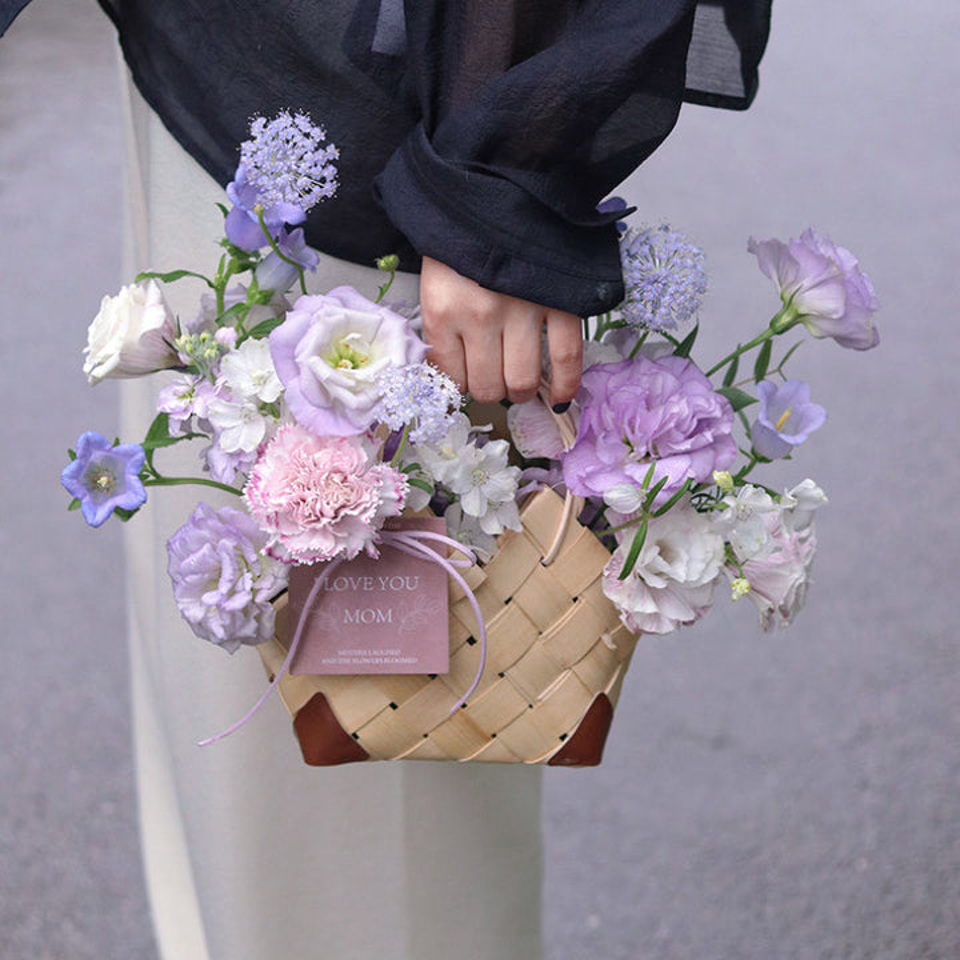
real distance point x=526, y=559 to the woven basket @ x=519, y=674 (cm):
6
the lavender carnation @ x=648, y=427 observed depth (cm):
95
lens-to-flower bouquet distance (cm):
95
Euclidean the black cuff @ x=500, y=231–the lavender carnation @ x=648, y=427 (cm):
12
depth at the woven basket @ x=519, y=674 (cm):
100
depth reading for point x=616, y=2 (cm):
91
depth of the black cuff (cm):
91
the pink gift tag @ x=375, y=612 to point x=460, y=278 straight line (cm):
17
